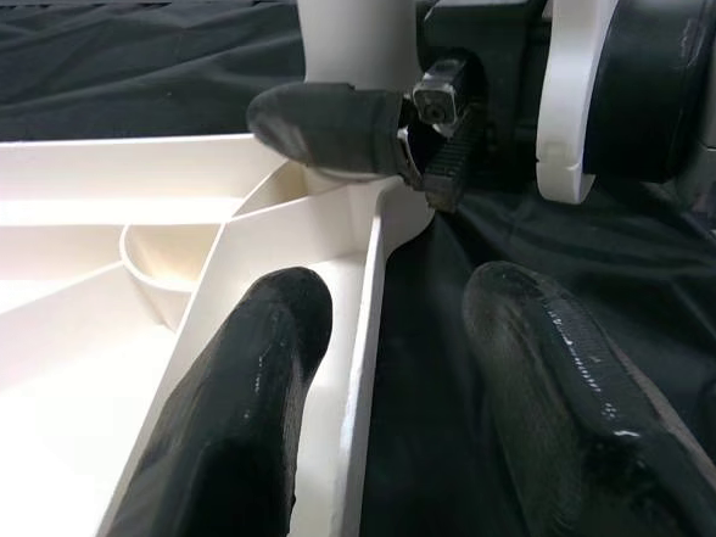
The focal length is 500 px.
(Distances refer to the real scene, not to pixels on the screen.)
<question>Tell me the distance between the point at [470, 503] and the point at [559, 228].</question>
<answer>In the real scene, the point at [470, 503] and the point at [559, 228] are separated by 4.9 in, point to point.</answer>
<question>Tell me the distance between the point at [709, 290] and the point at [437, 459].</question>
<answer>In the real scene, the point at [709, 290] and the point at [437, 459] are separated by 4.9 in, point to point.</answer>
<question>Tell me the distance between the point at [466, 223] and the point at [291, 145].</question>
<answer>In the real scene, the point at [466, 223] and the point at [291, 145] are separated by 4.0 in, point to point.</answer>
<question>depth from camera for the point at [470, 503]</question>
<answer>The camera sees the point at [470, 503] at a depth of 5.4 in.</answer>
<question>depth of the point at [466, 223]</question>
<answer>From the viewpoint of this photo, the point at [466, 223] is 8.6 in away.</answer>
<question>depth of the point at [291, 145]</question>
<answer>From where the picture was taken, the point at [291, 145] is about 5.8 in away.</answer>
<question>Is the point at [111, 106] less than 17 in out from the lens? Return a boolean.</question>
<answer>True</answer>
